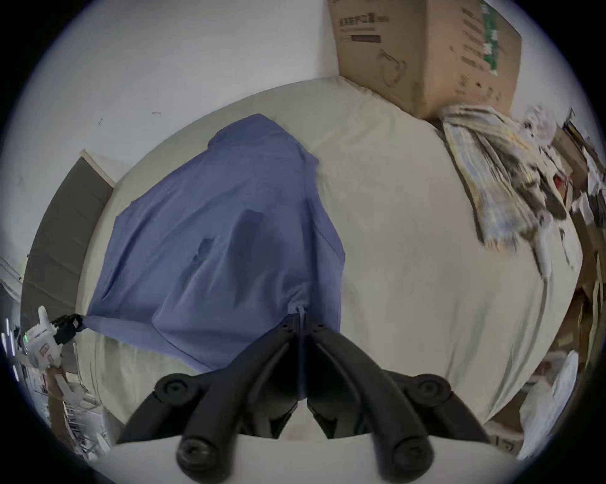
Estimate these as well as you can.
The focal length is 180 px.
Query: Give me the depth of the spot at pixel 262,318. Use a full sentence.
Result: The spot at pixel 262,318 lies at roughly 17.6 cm from the camera.
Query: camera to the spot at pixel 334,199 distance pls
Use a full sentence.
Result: The depth of the spot at pixel 334,199 is 23.8 cm.
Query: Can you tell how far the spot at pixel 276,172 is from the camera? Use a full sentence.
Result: The estimated depth of the spot at pixel 276,172 from the camera is 28.2 cm.
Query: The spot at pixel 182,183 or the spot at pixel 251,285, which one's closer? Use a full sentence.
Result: In the comparison between the spot at pixel 251,285 and the spot at pixel 182,183, the closer to the camera is the spot at pixel 251,285.
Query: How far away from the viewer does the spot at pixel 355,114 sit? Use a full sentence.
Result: Seen from the camera, the spot at pixel 355,114 lies at a depth of 35.3 cm.
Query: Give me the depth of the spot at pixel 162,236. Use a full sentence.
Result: The distance between the lens and the spot at pixel 162,236 is 27.7 cm.
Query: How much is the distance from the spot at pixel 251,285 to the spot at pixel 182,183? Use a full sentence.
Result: Between the spot at pixel 251,285 and the spot at pixel 182,183, the distance is 32.2 cm.
